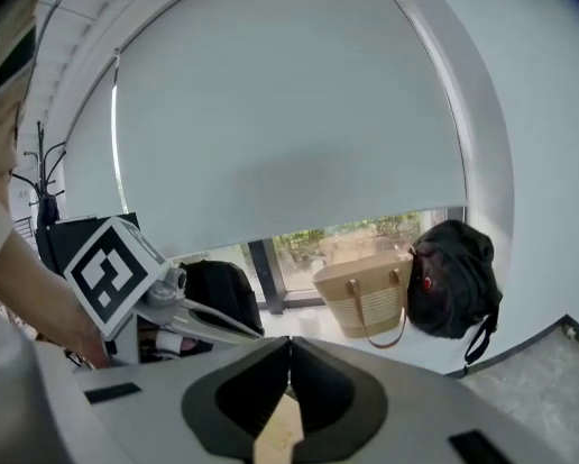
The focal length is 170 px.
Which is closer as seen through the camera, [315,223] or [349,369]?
[349,369]

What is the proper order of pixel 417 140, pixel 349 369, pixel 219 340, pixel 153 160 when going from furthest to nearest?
pixel 153 160
pixel 417 140
pixel 219 340
pixel 349 369

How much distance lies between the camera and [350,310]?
0.504 metres

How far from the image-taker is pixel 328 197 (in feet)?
1.911

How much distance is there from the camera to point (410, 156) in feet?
1.622

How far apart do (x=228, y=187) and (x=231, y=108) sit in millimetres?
310

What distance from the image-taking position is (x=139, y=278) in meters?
0.097

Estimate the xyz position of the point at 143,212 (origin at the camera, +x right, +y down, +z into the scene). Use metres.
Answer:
(-0.811, -0.124, 0.778)

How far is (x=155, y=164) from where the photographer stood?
69.8 cm

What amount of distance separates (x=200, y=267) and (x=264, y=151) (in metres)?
0.465

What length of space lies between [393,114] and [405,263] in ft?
1.648

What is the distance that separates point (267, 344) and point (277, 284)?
2.393 ft

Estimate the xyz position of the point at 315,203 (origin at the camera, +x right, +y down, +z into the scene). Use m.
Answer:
(0.093, -0.100, 0.597)

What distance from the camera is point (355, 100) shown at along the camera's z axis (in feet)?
1.599

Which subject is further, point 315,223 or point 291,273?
point 291,273

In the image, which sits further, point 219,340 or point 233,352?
point 219,340

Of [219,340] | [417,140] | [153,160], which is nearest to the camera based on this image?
[219,340]

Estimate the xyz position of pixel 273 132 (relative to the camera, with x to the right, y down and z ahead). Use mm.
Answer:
(-58, -357, 566)

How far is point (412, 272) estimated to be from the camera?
481mm

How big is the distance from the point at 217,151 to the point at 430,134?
0.793 metres

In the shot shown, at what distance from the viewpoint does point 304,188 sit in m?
0.592

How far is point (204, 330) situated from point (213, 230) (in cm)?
64.1

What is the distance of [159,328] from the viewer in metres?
0.106
